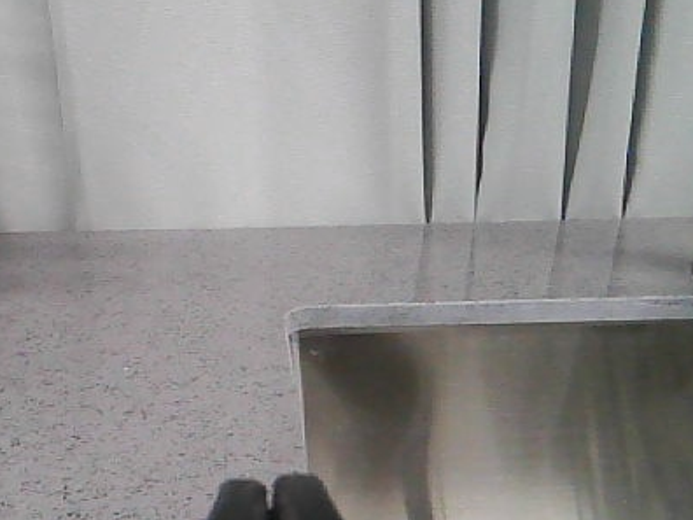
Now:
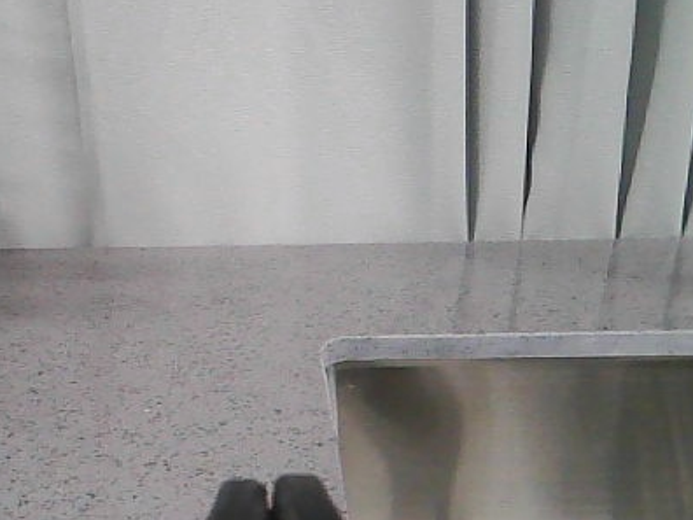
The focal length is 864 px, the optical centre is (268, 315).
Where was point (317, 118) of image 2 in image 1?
[284, 109]
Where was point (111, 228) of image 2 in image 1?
[91, 213]
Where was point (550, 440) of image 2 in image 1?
[496, 401]
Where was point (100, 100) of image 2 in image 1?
[80, 92]
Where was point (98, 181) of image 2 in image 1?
[79, 168]
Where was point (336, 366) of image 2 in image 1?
[300, 334]
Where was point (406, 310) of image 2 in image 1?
[365, 284]
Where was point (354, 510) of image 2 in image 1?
[311, 451]
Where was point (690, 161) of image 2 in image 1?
[628, 149]
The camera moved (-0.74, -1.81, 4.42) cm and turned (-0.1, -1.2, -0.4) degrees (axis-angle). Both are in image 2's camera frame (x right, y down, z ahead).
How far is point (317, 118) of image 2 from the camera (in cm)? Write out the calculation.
Same point in image 1: (284, 109)
Lens distortion: small
Without the rotation = (284, 109) rotated by (0.1, 1.2, 0.4) degrees = (304, 107)
Parallax in x = 304 − 317 = -13 px
Pixels from centre = 304 − 268 = 36 px
Depth = (focal length × move right − pixels from centre × move ahead) / parallax = (864 × (-0.74) − 36 × 4.42) / (-13) = (-639.36 − 159.12) / (-13) = -798.48 / (-13) = 61.4 cm
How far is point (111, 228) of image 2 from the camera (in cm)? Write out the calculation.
Same point in image 1: (91, 213)
Lens distortion: small
Without the rotation = (91, 213) rotated by (0.1, 1.2, 0.4) degrees = (110, 211)
Parallax in y = 211 − 228 = -17 px
Pixels from centre = 211 − 315 = -104 px
Depth = (focal length × move down − pixels from centre × move ahead) / parallax = (864 × (-1.81) − (-104) × 4.42) / (-17) = (-1563.84 − (-459.68)) / (-17) = -1104.16 / (-17) = 65.0 cm
